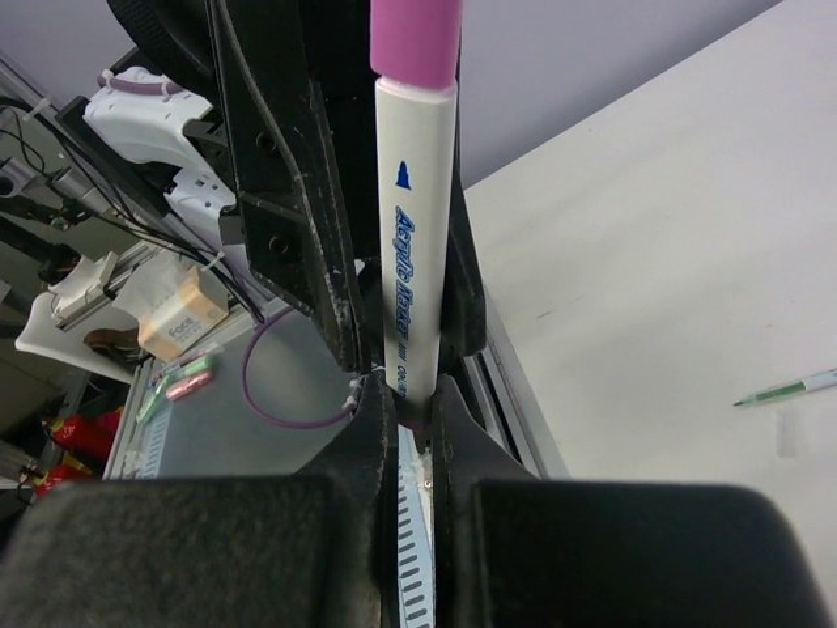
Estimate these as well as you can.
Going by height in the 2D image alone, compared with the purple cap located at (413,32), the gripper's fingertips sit lower.
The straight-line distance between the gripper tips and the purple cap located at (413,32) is 97mm.
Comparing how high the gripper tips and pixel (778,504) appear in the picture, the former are higher.
